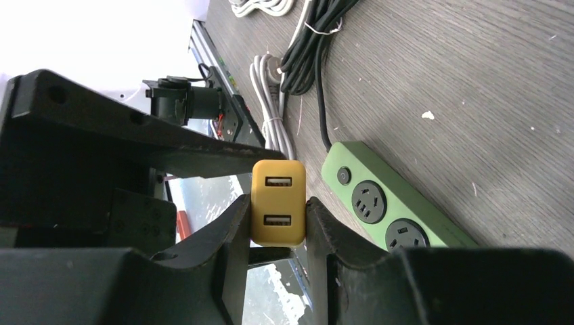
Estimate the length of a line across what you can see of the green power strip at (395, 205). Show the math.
Actual span ≈ 5.1 cm
Edge pixels: (370, 233), (412, 187)
Span in pixels = √((412 - 370)² + (233 - 187)²) = 62 px
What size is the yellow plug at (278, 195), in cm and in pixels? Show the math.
Actual span ≈ 3.9 cm
Edge pixels: (277, 246), (279, 160)
Span in pixels = √((279 - 277)² + (246 - 160)²) = 86 px
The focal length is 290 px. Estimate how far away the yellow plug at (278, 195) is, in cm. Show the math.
Depth = focal length · actual span / span in pixels = 290 · 3.9 / 86 = 13.2 cm
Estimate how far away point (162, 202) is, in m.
0.18
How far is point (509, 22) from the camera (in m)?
0.18
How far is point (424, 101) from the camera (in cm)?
23.0
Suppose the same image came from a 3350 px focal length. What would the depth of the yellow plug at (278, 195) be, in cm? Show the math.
Depth = focal length · actual span / span in pixels = 3350 · 3.9 / 86 = 151.9 cm
